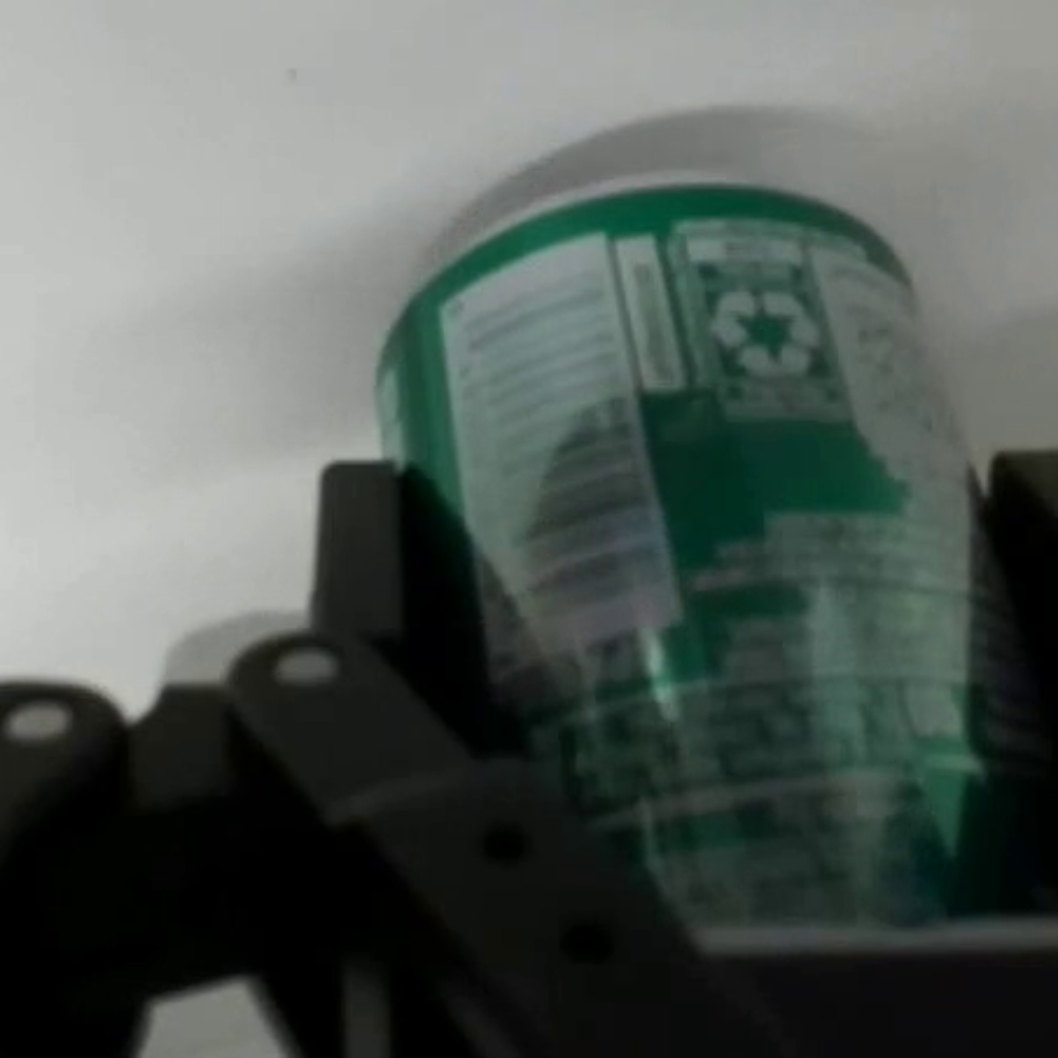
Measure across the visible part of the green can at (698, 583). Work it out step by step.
Real size ≈ 4.4 cm
Endpoints: (485, 644), (972, 505)
Apparent size = √((972 − 485)² + (644 − 505)²) = 506 px
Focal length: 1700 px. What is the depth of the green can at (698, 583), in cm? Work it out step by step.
Depth = focal length × real size ÷ apparent size = 1700 × 4.4 ÷ 506 = 14.8 cm
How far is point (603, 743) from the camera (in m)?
0.131
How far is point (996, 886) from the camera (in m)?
0.125
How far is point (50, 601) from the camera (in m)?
0.232
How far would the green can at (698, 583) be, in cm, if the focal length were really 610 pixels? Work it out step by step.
Depth = focal length × real size ÷ apparent size = 610 × 4.4 ÷ 506 = 5.3 cm
